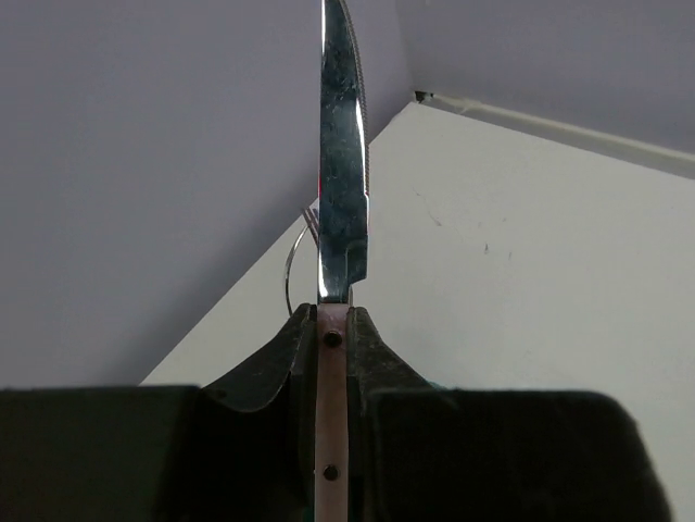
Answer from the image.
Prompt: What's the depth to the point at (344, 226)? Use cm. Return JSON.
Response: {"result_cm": 12.7}

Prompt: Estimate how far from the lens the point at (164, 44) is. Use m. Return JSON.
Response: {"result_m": 0.293}

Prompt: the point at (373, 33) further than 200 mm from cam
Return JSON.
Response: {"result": true}

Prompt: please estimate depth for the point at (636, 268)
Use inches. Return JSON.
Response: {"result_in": 12.0}

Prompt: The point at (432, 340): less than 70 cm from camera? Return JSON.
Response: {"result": true}

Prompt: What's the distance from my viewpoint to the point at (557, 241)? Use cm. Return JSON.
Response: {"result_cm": 33.5}

